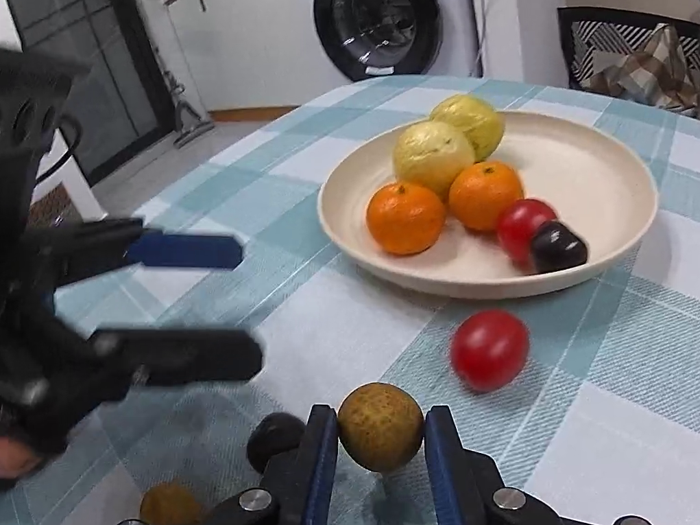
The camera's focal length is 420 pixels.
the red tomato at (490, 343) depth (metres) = 0.145
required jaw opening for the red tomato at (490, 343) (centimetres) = 3.0
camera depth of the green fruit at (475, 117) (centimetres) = 24.4
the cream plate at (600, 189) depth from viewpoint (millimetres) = 225
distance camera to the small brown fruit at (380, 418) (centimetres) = 11.8
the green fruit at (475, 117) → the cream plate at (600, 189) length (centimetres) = 9.1
